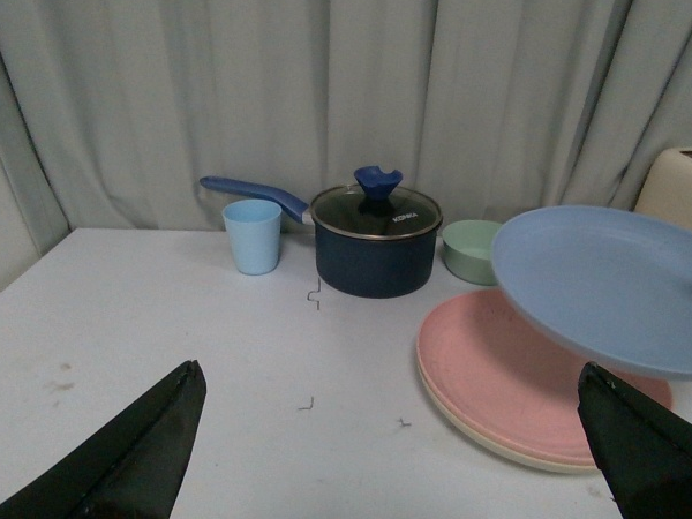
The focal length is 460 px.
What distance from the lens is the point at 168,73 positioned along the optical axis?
0.565m

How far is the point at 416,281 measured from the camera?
587mm

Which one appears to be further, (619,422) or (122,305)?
(122,305)

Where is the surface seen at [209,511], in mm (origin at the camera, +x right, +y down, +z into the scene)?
(-100, 185, 331)

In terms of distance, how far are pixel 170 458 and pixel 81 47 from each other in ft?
2.067

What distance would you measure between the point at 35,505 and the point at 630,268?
51.6 cm

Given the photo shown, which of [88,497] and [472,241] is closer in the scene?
[88,497]

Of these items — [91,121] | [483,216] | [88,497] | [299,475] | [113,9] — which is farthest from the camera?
[483,216]

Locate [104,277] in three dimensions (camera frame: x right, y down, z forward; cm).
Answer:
(-32.3, 2.4, 60.8)

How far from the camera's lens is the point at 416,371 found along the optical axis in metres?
0.462

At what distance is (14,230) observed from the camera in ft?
1.974

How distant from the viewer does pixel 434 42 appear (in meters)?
0.555

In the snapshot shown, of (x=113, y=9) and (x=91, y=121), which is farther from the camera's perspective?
(x=91, y=121)

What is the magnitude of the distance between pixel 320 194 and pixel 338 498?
0.397 meters

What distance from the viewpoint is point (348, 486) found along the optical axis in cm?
35.1

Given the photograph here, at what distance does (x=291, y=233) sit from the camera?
0.737 meters

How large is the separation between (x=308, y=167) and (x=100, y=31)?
0.298m

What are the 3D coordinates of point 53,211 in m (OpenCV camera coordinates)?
(-0.432, -0.071, 0.671)

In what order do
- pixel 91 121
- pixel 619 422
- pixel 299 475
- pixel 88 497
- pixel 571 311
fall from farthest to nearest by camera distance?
pixel 91 121
pixel 571 311
pixel 299 475
pixel 619 422
pixel 88 497

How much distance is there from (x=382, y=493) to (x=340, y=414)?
82mm

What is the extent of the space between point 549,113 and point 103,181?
62.9 centimetres

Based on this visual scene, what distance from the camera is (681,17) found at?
54.1 cm

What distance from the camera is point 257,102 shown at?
0.593 meters
